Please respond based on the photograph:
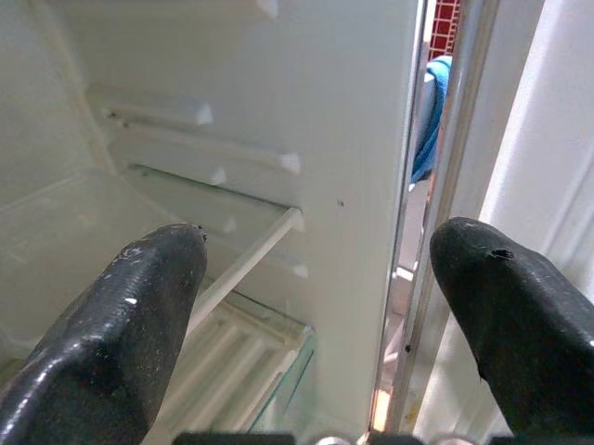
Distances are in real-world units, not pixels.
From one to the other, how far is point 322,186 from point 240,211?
0.323 ft

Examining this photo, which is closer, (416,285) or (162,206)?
(416,285)

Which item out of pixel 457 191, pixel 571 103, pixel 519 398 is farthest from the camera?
pixel 457 191

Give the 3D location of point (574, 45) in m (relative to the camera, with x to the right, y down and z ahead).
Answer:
(0.128, -0.082, 0.177)

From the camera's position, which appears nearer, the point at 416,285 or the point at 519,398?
the point at 519,398

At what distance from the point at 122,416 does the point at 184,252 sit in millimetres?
35

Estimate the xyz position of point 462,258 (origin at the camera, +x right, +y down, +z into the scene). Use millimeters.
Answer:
(37, 9, 87)

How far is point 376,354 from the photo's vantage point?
1.393 ft

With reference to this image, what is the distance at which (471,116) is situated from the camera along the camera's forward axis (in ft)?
0.715

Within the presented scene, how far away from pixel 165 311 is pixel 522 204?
23.2 cm

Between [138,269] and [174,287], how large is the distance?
1.1cm

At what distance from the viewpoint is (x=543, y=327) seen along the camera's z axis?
62 millimetres

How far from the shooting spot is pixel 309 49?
0.239 meters

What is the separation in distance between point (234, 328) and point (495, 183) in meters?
0.315

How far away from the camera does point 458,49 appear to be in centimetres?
20.3

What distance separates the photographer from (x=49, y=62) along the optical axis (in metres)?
0.366

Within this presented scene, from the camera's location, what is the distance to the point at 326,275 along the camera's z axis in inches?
14.70

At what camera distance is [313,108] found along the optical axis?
26.5cm

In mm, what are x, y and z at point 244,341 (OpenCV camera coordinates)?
(-62, 134, 421)

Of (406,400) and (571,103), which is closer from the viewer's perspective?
(571,103)

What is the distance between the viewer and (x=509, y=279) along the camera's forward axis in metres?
0.071

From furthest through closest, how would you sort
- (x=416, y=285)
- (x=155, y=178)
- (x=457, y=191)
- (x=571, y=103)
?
(x=155, y=178), (x=416, y=285), (x=457, y=191), (x=571, y=103)

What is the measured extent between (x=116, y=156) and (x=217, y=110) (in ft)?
0.566
